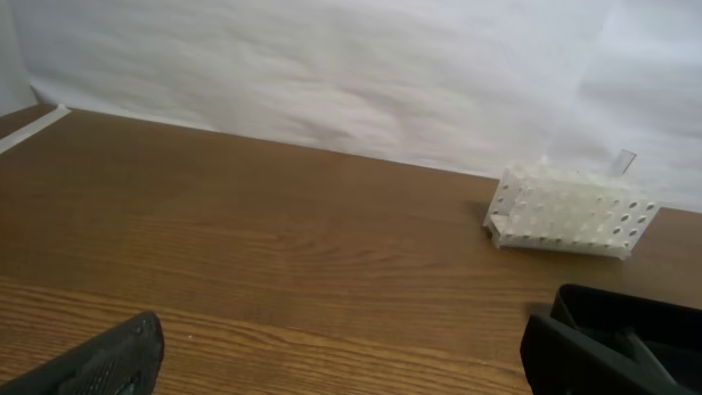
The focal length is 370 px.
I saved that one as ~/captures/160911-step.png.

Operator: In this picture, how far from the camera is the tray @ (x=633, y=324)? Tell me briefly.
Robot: 34.7 cm, roughly.
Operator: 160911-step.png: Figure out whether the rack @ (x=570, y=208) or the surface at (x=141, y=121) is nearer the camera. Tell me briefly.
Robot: The rack @ (x=570, y=208) is nearer.
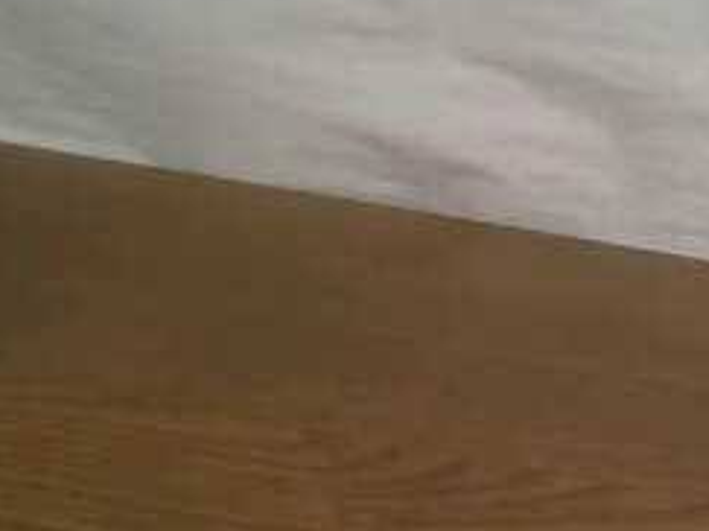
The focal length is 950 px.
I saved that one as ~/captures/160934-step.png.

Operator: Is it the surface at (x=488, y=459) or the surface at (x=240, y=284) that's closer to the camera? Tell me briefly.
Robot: That would be the surface at (x=488, y=459).
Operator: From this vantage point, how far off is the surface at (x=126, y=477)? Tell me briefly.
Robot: 38.3 cm from the camera.
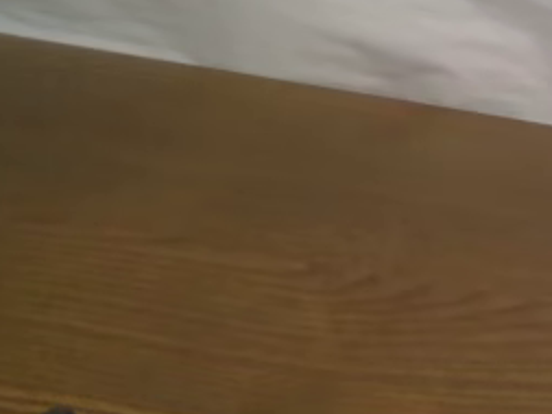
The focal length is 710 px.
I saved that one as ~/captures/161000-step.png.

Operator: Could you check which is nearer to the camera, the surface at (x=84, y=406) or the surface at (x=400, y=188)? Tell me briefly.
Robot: The nearer one is the surface at (x=84, y=406).
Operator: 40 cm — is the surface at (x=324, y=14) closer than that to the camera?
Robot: no
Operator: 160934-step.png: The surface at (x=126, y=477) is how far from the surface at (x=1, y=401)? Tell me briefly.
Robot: 7.7 cm or so.
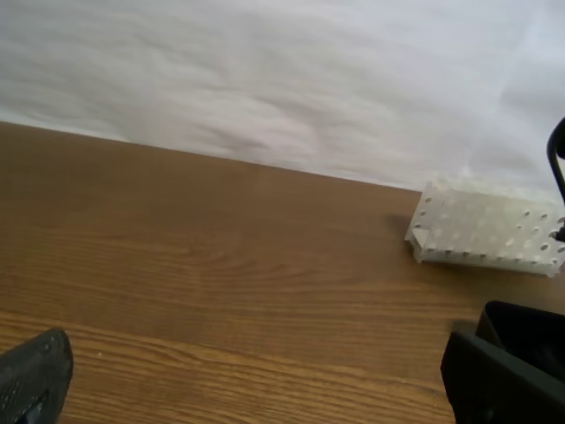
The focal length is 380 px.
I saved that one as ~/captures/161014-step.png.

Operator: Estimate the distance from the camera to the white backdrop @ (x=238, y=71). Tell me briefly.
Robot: The camera is 56.4 cm from the white backdrop @ (x=238, y=71).
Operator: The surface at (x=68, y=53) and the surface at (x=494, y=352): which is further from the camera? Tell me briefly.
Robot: The surface at (x=68, y=53), by depth.
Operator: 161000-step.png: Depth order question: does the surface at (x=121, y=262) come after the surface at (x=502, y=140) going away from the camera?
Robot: no
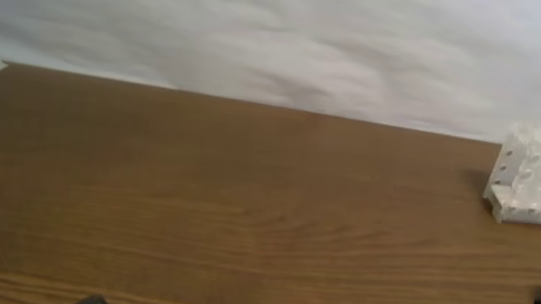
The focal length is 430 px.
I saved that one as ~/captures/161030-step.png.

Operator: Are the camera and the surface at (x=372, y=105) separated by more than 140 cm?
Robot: no
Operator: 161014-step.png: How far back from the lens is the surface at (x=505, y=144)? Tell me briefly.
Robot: 61.3 cm, roughly.
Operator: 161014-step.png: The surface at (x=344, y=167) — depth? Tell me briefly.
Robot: Estimated at 64.0 cm.
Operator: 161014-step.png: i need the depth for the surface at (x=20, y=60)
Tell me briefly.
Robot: Roughly 56.6 cm.
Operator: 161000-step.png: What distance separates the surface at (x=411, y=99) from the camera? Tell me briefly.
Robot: 62.9 cm or so.
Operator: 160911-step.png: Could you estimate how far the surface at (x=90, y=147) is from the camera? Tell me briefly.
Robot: The camera is 52.3 cm from the surface at (x=90, y=147).
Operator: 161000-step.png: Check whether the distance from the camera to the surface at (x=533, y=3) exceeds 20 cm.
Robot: yes
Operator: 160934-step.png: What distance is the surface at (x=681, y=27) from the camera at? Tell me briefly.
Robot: About 56.0 cm from the camera.
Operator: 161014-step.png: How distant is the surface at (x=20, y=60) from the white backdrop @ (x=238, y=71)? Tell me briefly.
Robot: They're about 34.6 cm apart.
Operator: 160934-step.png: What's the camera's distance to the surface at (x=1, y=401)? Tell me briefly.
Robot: 42.2 cm, roughly.
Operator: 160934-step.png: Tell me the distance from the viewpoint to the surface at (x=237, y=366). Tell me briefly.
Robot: The depth is 45.9 cm.
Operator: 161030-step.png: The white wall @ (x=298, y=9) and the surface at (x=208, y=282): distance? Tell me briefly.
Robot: 38.7 cm or so.
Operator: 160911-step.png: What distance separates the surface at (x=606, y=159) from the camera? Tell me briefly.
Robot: Estimated at 61.6 cm.
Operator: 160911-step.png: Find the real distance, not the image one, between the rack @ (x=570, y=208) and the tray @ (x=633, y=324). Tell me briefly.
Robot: Approximately 14.6 cm.
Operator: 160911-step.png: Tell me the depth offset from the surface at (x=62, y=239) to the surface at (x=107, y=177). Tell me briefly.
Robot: 10.9 cm more distance.
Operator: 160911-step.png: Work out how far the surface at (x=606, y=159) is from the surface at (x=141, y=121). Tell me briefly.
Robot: About 78.9 cm apart.
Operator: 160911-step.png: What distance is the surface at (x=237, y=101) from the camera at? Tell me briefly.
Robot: About 60.8 cm from the camera.
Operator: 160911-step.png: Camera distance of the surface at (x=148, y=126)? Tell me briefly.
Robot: The depth is 61.6 cm.
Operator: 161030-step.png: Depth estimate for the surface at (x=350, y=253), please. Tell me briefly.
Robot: Somewhere near 37.2 cm.
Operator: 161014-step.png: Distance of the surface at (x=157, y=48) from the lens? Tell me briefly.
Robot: Maybe 54.9 cm.
